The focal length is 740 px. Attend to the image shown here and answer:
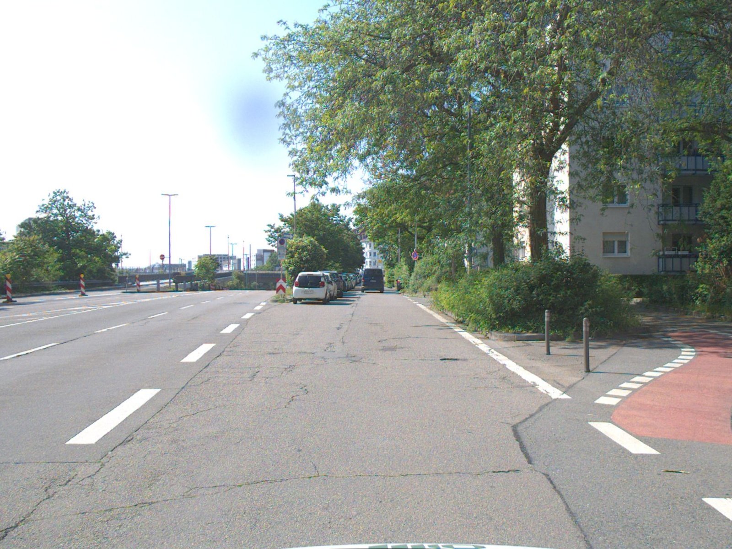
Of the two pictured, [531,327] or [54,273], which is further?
[54,273]

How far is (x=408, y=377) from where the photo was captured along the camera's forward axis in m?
10.6

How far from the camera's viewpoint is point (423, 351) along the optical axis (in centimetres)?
1407

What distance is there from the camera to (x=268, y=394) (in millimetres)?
9028

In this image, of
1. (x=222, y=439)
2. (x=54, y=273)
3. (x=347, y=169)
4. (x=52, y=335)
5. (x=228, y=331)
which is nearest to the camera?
(x=222, y=439)

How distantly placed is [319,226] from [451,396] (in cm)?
6292

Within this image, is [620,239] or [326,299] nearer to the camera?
[326,299]

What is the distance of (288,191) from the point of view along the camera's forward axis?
2246 centimetres

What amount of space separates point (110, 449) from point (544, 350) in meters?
9.82

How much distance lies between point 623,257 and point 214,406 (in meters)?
37.8

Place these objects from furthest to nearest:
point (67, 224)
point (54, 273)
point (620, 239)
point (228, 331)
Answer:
point (67, 224), point (54, 273), point (620, 239), point (228, 331)

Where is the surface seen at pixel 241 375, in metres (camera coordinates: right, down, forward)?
(-1.78, 1.39, 10.70)

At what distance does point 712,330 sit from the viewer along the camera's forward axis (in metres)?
18.5

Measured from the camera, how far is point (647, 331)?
61.0 ft

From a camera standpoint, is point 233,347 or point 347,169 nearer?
point 233,347

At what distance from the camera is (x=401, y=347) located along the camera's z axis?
14763mm

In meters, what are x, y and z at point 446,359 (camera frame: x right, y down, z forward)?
(1.42, 1.42, 12.91)

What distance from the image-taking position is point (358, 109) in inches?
680

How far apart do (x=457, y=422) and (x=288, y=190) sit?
15.8m

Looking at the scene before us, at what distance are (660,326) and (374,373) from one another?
38.0 ft

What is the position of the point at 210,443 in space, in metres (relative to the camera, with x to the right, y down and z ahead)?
(-1.36, 1.40, 6.50)

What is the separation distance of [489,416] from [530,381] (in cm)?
279

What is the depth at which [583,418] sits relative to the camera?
25.1ft
